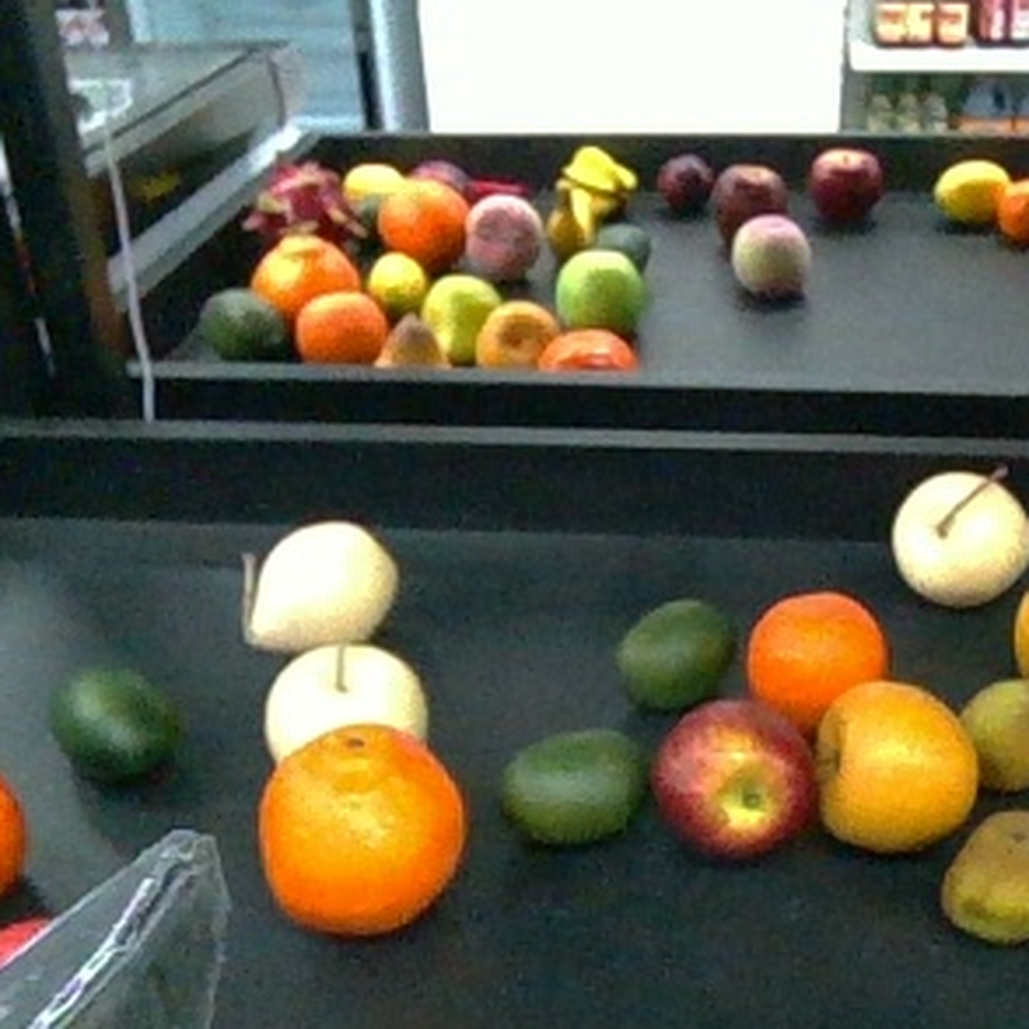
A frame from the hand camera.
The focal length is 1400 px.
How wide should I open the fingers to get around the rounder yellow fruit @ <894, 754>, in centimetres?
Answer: 8.1 centimetres
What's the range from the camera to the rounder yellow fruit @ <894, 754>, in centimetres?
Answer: 68.7 centimetres
